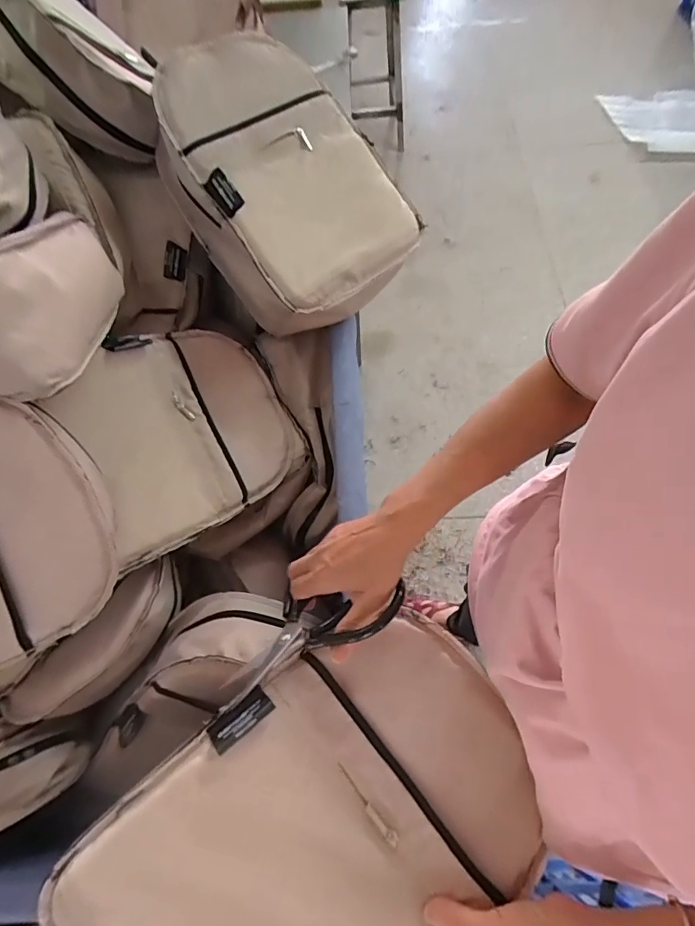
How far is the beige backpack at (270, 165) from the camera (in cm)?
73.3
